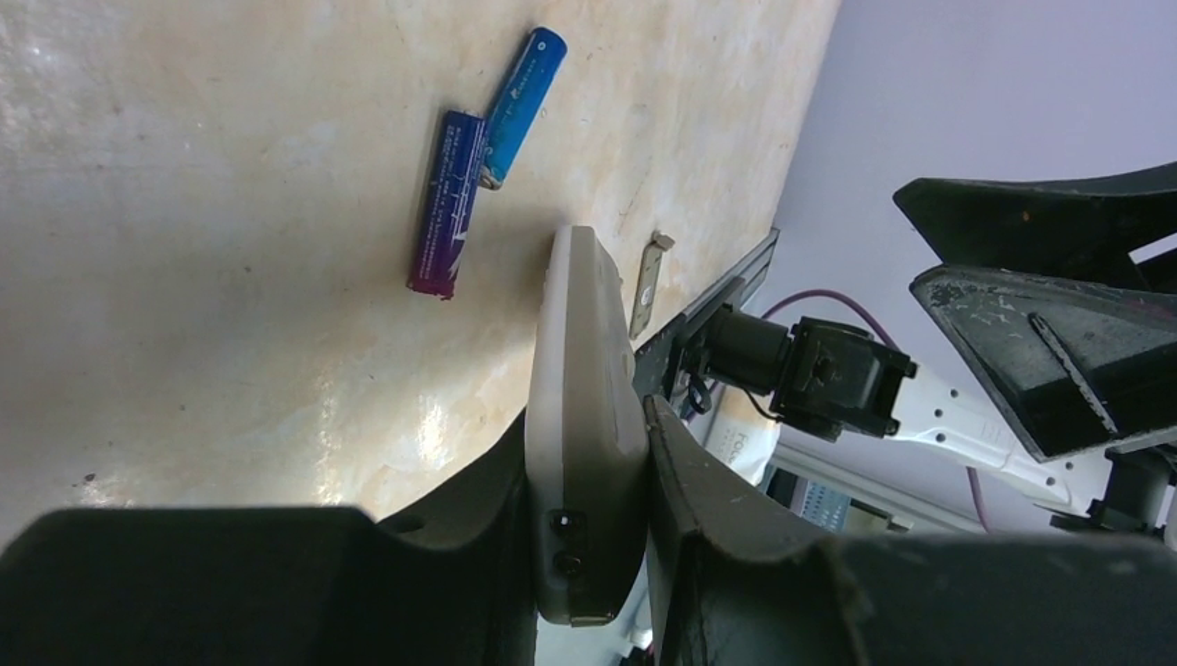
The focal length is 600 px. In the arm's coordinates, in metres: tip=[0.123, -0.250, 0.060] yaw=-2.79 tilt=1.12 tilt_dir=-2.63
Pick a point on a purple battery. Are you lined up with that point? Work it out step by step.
Purple battery: at (464, 128)
Where the gripper would land if lowered straight down: (435, 349)
Error right in the picture ≈ 0.014 m
Error up in the picture ≈ 0.060 m
Picture right, in the arm's axes = (cos(yaw), sin(yaw)) = (cos(-2.79), sin(-2.79)) = (-0.939, -0.344)
Picture up, in the arm's axes = (-sin(yaw), cos(yaw)) = (0.344, -0.939)
Move = error right × picture right + error up × picture up = 0.014 × (-0.939, -0.344) + 0.060 × (0.344, -0.939) = (0.007, -0.061) m
Target = tip + move = (0.123, -0.250) + (0.007, -0.061) = (0.130, -0.311) m
Length of the move = √(0.007² + (-0.061)²) = 0.061 m
Lined up (within 0.02 m)? 0.061 ≥ 0.02, so no
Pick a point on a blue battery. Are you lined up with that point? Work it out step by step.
Blue battery: at (546, 49)
Where the gripper would land if lowered straight down: (435, 349)
Error right in the picture ≈ 0.049 m
Error up in the picture ≈ 0.067 m
Picture right, in the arm's axes = (cos(yaw), sin(yaw)) = (cos(-2.79), sin(-2.79)) = (-0.939, -0.344)
Picture up, in the arm's axes = (-sin(yaw), cos(yaw)) = (0.344, -0.939)
Move = error right × picture right + error up × picture up = 0.049 × (-0.939, -0.344) + 0.067 × (0.344, -0.939) = (-0.023, -0.080) m
Target = tip + move = (0.123, -0.250) + (-0.023, -0.080) = (0.100, -0.330) m
Length of the move = √((-0.023)² + (-0.080)²) = 0.083 m
Lined up (within 0.02 m)? 0.083 ≥ 0.02, so no
